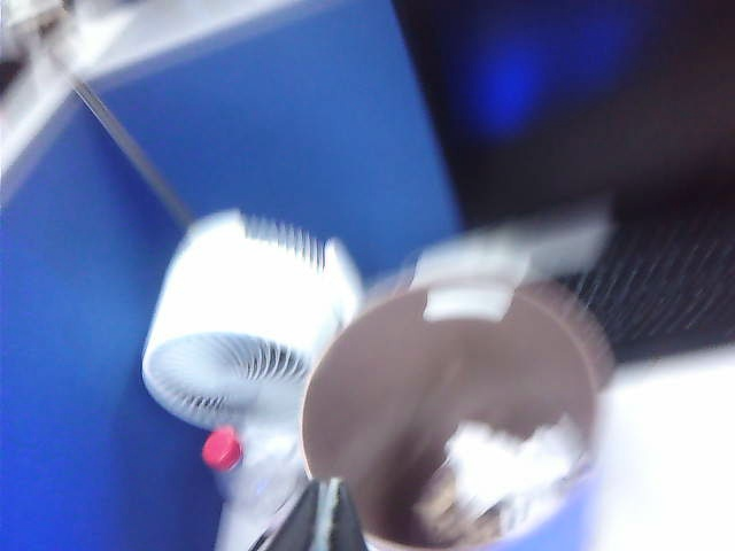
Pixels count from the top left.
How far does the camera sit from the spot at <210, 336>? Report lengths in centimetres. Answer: approximately 50.6 centimetres
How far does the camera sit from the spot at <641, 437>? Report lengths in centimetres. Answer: approximately 52.7 centimetres
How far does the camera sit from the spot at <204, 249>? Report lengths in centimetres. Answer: approximately 56.9 centimetres
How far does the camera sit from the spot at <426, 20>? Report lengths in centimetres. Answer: approximately 39.2 centimetres
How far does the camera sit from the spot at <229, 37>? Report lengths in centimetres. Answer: approximately 54.9 centimetres
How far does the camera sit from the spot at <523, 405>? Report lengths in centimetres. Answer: approximately 48.3 centimetres
